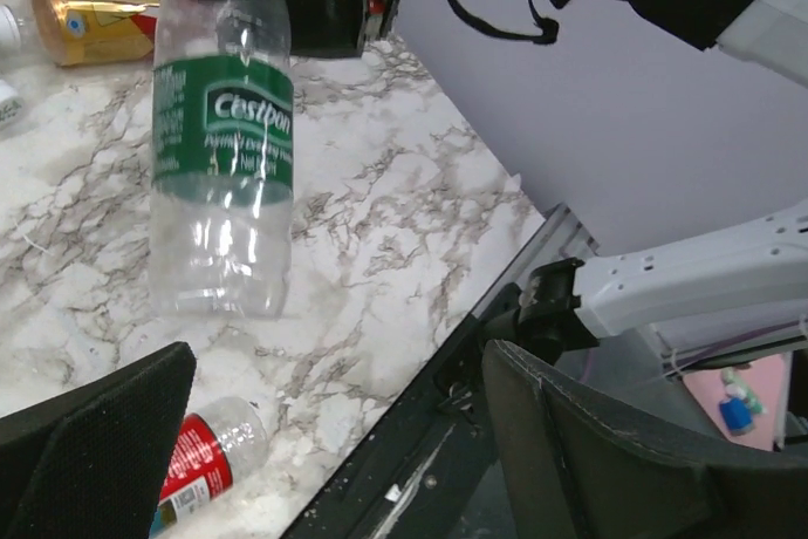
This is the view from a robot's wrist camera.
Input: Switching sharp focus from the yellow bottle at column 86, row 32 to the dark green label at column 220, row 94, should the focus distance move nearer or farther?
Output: nearer
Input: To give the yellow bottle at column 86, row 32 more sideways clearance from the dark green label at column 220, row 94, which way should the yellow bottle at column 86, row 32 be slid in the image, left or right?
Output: left
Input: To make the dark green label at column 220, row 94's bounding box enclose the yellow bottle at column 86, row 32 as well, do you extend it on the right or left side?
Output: left
